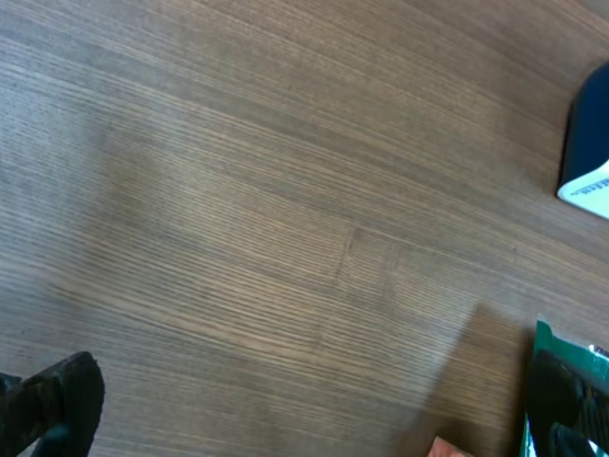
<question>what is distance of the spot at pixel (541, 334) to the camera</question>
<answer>Around 12.1 inches.</answer>
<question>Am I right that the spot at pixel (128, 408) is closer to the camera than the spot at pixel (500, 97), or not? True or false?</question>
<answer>true</answer>
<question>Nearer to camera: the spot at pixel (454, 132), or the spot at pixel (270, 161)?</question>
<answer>It's the spot at pixel (270, 161).</answer>
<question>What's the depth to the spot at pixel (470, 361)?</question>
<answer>Around 11.5 inches.</answer>
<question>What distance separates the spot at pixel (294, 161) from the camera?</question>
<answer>That's 10.9 inches.</answer>
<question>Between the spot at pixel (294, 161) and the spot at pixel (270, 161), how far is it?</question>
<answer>Looks like 0.6 inches.</answer>
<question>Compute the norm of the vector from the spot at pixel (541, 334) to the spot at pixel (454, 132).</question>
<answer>That's roughly 6.6 inches.</answer>
